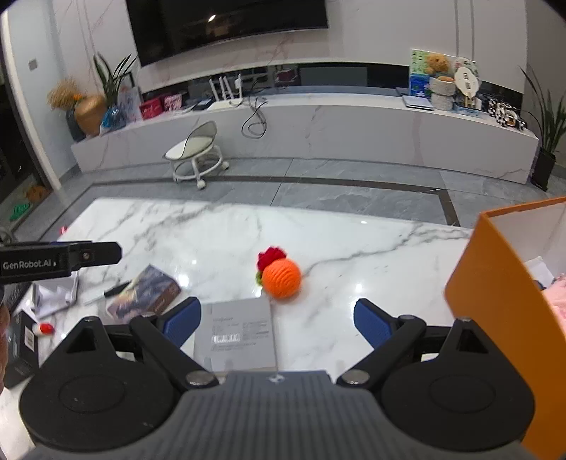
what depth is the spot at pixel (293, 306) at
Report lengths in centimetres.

Around 28.6 cm

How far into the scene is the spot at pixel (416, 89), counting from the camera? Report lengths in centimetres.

Around 114.4 cm

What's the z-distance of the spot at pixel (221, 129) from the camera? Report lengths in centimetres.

Around 140.8 cm

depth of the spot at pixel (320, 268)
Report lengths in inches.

Around 12.6 in

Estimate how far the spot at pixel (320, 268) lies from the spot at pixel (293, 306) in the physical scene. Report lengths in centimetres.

Around 6.2 cm

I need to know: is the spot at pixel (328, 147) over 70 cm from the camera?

Yes

